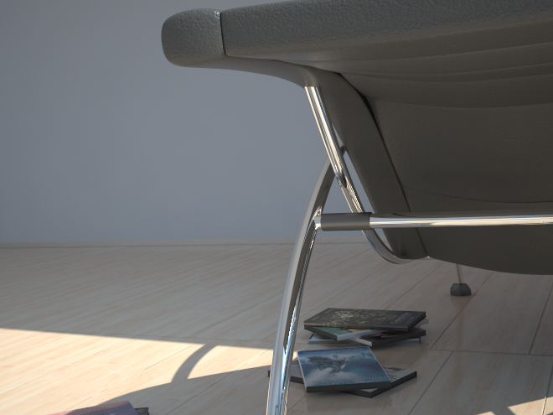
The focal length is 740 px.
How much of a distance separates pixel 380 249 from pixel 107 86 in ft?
12.9

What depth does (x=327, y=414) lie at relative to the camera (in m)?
1.54

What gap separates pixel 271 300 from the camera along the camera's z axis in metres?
2.83

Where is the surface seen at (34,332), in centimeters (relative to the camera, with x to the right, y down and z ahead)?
(-83, 43, 251)

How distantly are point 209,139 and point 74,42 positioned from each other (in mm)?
1251

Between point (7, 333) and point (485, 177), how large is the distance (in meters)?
1.82

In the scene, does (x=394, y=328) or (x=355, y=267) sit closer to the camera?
(x=394, y=328)

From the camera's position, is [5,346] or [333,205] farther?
[333,205]

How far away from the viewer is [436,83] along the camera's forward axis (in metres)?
1.07

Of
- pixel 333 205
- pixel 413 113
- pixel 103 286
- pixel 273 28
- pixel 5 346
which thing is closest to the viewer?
pixel 273 28

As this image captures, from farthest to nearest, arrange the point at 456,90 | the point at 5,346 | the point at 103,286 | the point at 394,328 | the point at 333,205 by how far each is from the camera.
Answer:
the point at 333,205 → the point at 103,286 → the point at 5,346 → the point at 394,328 → the point at 456,90

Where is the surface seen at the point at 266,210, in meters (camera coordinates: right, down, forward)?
(-0.07, 0.02, 4.69)

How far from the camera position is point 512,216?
1.20 meters

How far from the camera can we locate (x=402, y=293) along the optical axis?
2.80 metres

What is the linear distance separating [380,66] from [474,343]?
4.50 ft

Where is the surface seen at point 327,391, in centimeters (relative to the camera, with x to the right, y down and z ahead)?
(12, 42, 169)

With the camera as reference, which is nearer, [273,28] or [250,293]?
[273,28]

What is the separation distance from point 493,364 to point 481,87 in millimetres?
978

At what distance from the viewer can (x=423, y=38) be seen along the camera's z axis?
2.18 feet

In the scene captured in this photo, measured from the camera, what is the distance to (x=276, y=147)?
463 cm

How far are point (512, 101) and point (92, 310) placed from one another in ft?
6.86

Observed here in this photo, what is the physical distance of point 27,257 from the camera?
4.82 m

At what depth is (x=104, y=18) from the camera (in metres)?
5.04
